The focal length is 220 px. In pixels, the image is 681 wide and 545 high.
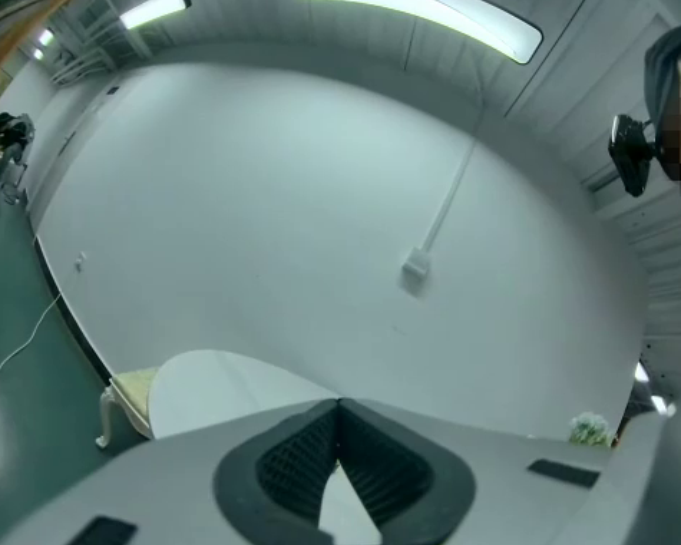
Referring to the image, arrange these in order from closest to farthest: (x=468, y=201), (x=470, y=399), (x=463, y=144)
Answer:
(x=470, y=399) < (x=468, y=201) < (x=463, y=144)

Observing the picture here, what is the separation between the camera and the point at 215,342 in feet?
2.520

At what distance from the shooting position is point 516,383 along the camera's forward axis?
0.714m

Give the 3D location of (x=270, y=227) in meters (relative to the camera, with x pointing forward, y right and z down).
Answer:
(0.868, -0.289, -0.191)

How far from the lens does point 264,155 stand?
95.1cm

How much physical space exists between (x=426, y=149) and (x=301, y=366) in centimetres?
111.8

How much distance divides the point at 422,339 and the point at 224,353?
0.675 meters

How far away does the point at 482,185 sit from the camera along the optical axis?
913 millimetres

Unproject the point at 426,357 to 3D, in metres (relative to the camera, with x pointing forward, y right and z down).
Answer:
(0.751, 0.330, 0.319)

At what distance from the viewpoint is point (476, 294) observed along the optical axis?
800mm

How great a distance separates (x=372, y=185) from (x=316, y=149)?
321mm

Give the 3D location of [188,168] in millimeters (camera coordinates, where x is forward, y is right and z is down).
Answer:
(955, -790, -568)

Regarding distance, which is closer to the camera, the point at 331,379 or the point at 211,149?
the point at 331,379

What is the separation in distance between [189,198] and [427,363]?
4.244 ft

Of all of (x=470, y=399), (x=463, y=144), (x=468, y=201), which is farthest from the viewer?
(x=463, y=144)

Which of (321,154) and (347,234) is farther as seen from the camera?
(321,154)

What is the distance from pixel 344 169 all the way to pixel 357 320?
650 mm

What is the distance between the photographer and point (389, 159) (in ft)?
3.073

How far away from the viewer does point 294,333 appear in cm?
77.5

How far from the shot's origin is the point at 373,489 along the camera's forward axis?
0.216ft

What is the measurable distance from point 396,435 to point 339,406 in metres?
0.036

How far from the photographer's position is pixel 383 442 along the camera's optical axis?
2.66 inches
